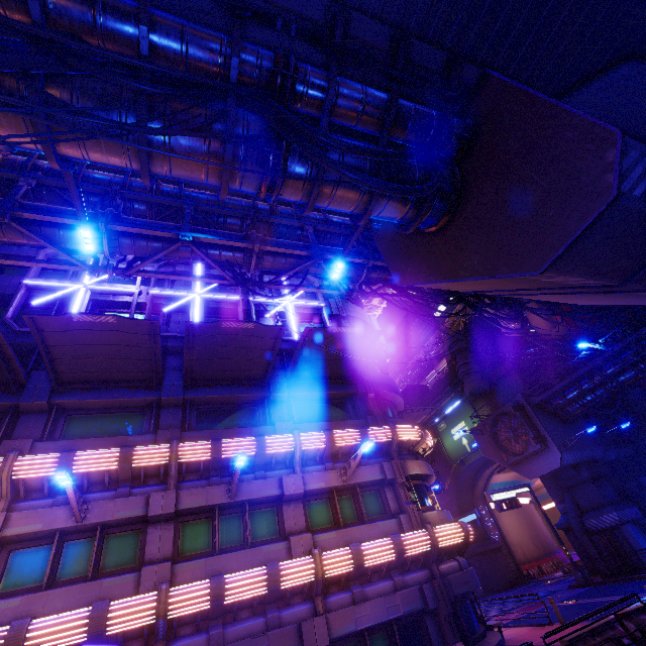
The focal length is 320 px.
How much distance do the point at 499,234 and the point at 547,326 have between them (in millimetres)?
56309

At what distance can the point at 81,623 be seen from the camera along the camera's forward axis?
357 inches

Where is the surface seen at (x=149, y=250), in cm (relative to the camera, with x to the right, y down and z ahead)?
(-627, -261, 1170)

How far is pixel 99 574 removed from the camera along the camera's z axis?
10.6 m

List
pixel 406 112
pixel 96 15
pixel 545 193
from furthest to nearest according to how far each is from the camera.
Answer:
pixel 406 112, pixel 545 193, pixel 96 15

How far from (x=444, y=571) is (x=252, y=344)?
12705 mm

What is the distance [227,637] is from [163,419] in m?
8.15

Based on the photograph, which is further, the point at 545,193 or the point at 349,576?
the point at 349,576

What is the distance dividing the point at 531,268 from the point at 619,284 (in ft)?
9.33

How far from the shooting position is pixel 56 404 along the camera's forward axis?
13.2 meters

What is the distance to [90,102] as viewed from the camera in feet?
18.4

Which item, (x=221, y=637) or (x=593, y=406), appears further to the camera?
(x=593, y=406)

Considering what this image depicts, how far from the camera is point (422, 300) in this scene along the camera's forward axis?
51.6 feet

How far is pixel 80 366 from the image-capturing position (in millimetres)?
13227

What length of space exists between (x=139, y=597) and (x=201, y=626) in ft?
7.55

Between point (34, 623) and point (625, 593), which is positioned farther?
point (625, 593)

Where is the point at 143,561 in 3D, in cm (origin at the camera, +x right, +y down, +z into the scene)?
(-618, 824, 1115)

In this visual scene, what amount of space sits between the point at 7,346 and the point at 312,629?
47.7 ft

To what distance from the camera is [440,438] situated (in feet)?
144

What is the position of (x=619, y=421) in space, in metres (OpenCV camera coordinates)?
(29.25, 9.72, 31.89)

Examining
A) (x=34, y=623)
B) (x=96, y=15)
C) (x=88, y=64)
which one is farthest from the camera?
(x=34, y=623)

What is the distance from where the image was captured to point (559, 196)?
6230 millimetres

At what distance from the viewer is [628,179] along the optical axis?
5.58 metres
